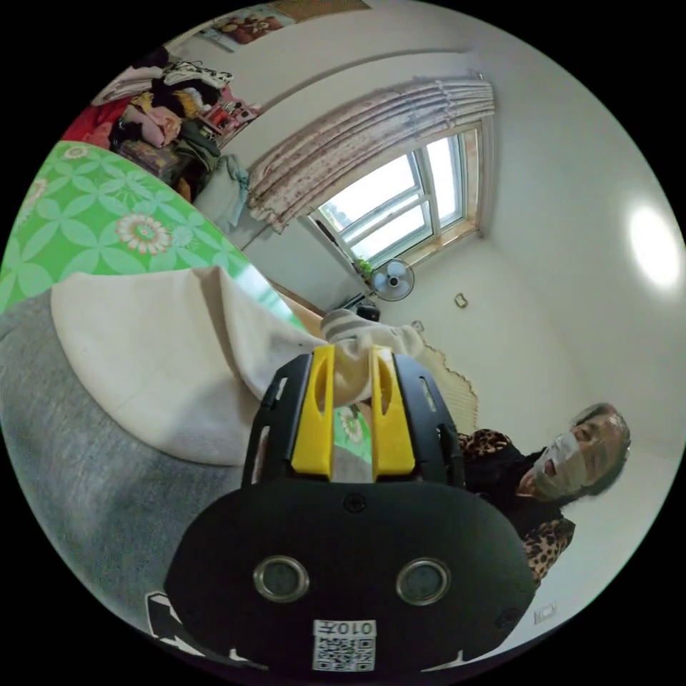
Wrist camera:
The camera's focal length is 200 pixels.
closer to viewer the point at (x=471, y=387) vs the point at (x=428, y=275) ... The point at (x=471, y=387).
3D distance between the point at (x=370, y=217) and the point at (x=428, y=275) ... 4.7 feet.
the point at (x=291, y=191) camera range ... 4.2 feet.
the point at (x=422, y=256) or the point at (x=227, y=344) in front ... The point at (x=227, y=344).
sensor-to-point at (x=222, y=286) distance ... 0.7 feet.
the point at (x=370, y=217) camera distance ... 8.1 feet.
